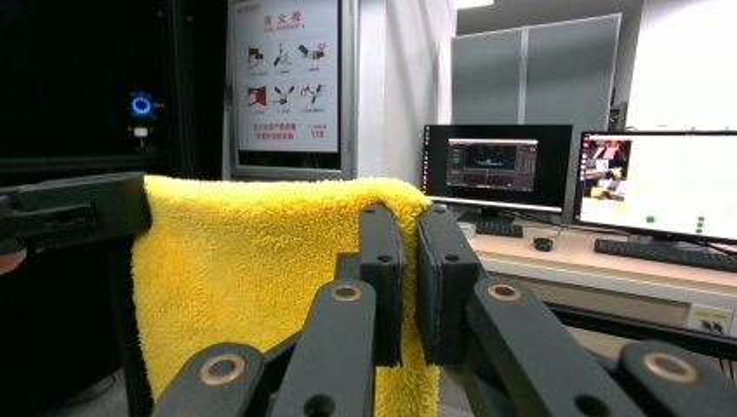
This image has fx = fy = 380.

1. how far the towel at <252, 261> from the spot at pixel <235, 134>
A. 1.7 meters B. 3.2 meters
A.
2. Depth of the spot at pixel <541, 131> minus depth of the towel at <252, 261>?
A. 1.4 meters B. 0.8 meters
A.
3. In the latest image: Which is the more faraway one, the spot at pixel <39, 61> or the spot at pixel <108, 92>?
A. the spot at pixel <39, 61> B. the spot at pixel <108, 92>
B.
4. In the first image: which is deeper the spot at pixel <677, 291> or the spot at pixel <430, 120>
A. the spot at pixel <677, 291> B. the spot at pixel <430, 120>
B.
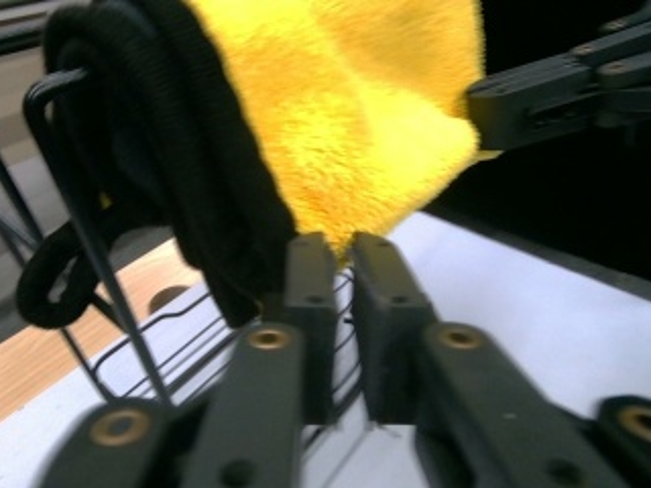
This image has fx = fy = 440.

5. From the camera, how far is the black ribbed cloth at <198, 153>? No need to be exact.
0.1 meters
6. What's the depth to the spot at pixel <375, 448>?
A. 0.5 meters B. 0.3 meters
B.
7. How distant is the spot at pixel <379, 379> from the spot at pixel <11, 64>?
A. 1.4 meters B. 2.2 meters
A.
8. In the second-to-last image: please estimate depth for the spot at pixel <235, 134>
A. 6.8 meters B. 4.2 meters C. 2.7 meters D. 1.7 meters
D.
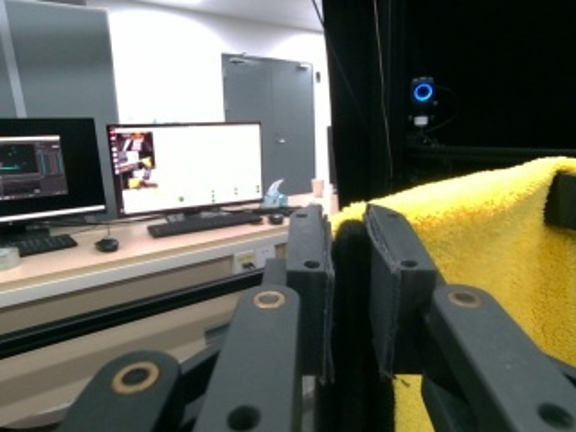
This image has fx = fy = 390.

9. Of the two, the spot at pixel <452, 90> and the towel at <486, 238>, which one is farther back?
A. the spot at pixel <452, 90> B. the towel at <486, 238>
A.
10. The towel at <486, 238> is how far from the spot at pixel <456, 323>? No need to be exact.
0.1 meters
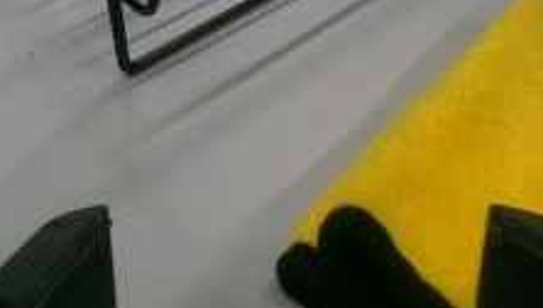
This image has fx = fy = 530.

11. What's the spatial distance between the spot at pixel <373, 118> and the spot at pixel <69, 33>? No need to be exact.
0.1 meters
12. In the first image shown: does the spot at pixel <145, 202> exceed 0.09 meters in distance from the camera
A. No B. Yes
B.
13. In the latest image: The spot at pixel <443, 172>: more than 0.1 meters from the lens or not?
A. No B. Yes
B.
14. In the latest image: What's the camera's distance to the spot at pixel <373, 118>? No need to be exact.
0.2 meters
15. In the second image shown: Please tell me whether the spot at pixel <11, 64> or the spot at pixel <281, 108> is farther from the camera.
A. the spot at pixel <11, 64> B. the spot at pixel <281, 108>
A.
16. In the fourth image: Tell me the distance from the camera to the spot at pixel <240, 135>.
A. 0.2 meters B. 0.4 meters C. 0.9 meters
A.
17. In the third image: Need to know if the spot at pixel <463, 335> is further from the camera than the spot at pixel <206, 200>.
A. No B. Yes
A.
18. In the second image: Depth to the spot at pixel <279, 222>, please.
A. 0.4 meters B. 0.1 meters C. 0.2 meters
B.
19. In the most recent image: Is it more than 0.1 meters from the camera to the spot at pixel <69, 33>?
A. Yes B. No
A.
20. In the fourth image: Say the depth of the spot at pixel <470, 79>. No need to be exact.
0.2 meters
